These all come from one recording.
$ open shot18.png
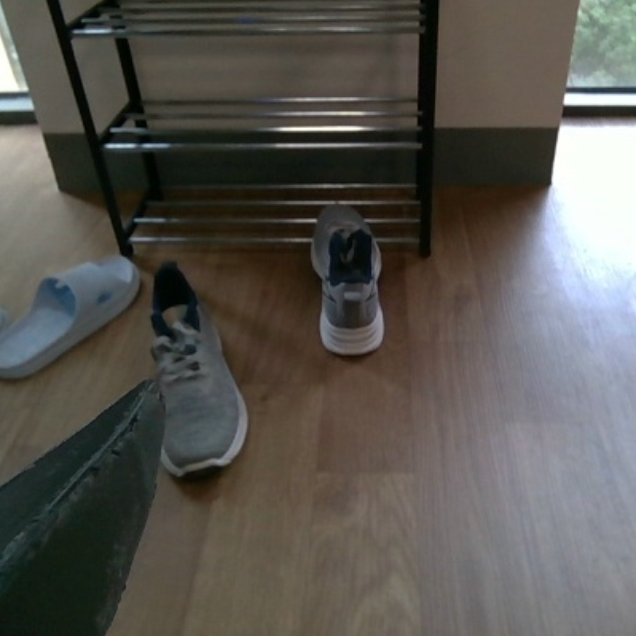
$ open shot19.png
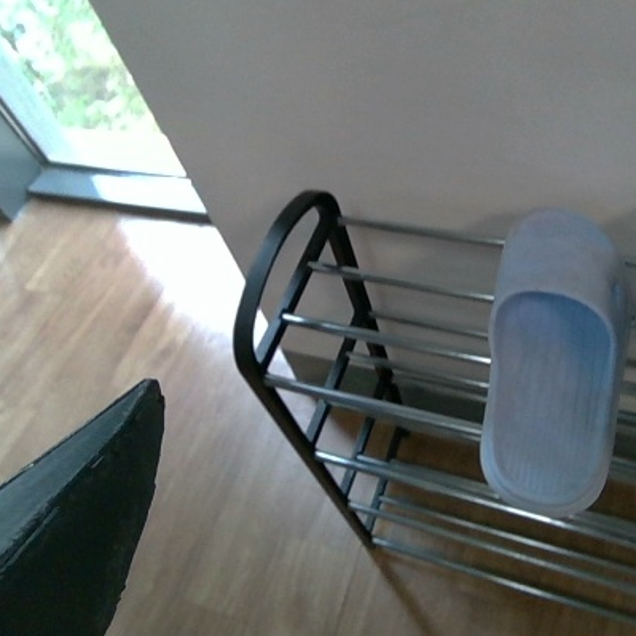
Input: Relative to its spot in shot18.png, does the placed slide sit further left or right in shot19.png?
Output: right
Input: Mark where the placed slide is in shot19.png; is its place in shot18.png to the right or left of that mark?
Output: left
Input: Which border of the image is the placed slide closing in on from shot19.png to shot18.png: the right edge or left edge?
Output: left edge
